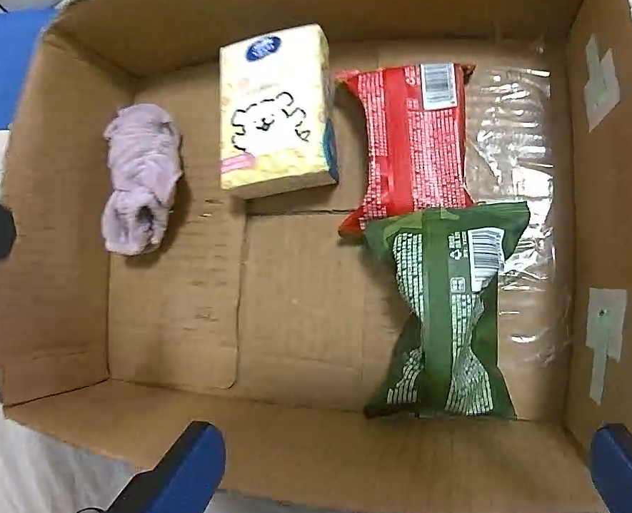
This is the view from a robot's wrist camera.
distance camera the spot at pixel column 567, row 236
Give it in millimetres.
Close to 212 mm.

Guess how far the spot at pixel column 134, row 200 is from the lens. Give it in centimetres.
The spot at pixel column 134, row 200 sits about 24.7 cm away.

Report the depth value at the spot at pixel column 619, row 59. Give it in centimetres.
14.0 cm, roughly.

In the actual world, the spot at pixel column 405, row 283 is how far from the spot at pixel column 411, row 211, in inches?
Approximately 1.7 in.

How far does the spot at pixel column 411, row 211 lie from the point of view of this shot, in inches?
That's 8.4 in.

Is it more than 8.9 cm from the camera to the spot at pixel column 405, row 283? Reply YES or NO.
YES.

